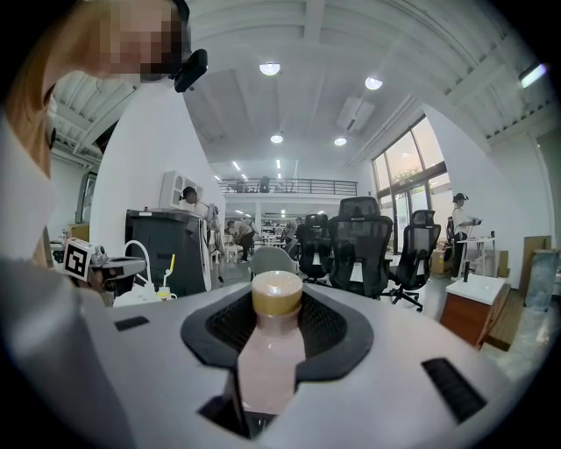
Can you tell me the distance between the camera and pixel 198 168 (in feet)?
9.537

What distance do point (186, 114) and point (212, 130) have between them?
329.6cm

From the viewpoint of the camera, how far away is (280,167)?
6.189 meters

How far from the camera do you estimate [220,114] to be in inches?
160.98

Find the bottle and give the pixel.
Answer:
(273, 360)

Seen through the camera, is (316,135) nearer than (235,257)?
No

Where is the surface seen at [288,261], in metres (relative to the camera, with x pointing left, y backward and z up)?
(-0.069, -1.107, -0.368)

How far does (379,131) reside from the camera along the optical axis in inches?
133.73

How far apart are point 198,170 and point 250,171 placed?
11.379 feet

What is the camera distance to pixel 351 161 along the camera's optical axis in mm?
5443

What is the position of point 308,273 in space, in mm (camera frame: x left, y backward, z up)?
(-370, -1642, -709)

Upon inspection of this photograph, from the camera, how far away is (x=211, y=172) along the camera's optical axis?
11.934 feet

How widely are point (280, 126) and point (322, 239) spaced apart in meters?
5.456

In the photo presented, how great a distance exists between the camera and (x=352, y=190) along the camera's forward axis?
5.760 meters

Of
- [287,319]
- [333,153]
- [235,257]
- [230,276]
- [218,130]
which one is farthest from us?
[333,153]

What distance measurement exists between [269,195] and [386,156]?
5166mm

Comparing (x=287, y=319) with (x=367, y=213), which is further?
(x=367, y=213)

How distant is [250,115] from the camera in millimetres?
4394
